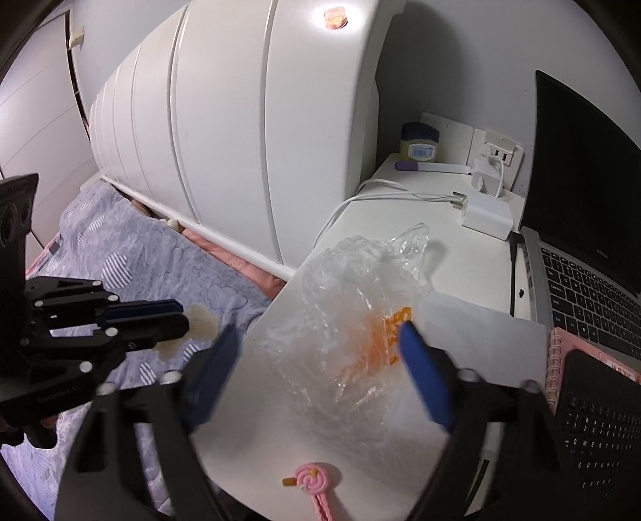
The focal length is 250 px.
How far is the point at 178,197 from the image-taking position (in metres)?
0.507

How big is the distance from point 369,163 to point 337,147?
0.074m

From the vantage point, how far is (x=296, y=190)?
30.0cm

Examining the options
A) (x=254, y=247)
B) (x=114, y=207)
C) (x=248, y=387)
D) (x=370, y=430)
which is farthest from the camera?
(x=114, y=207)

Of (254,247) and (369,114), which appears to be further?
(254,247)

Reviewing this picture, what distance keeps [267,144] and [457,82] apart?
290 mm

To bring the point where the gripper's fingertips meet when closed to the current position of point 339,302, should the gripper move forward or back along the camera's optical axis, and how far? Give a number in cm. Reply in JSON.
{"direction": "forward", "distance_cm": 3.9}

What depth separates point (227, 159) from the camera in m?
0.332

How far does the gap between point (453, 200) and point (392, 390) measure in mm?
231

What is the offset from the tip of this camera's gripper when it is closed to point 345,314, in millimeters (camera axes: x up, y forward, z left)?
(4, 34, -17)

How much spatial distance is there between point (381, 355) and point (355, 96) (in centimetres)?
22.4

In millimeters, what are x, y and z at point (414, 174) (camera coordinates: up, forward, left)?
(126, 307, -134)

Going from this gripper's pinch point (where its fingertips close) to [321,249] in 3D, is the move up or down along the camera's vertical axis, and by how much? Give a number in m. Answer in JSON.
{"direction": "up", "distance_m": 0.051}

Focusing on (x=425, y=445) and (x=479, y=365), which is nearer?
(x=425, y=445)

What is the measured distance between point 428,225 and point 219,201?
0.351 m

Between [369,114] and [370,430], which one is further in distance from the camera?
[369,114]

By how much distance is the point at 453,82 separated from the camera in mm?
240

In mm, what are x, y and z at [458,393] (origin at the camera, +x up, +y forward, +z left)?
(-42, 62, -46)

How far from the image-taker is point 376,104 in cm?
25.2

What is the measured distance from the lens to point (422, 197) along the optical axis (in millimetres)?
267

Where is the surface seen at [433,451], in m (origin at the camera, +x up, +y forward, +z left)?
(-0.106, 0.099, -0.066)

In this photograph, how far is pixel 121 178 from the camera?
0.764 metres

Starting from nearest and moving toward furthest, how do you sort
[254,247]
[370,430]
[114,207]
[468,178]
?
[370,430] → [468,178] → [254,247] → [114,207]

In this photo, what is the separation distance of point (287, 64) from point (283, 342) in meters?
0.274

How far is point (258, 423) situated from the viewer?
0.121 metres

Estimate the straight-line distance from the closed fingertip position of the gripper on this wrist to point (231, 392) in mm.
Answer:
72

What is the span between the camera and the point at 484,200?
0.729 feet
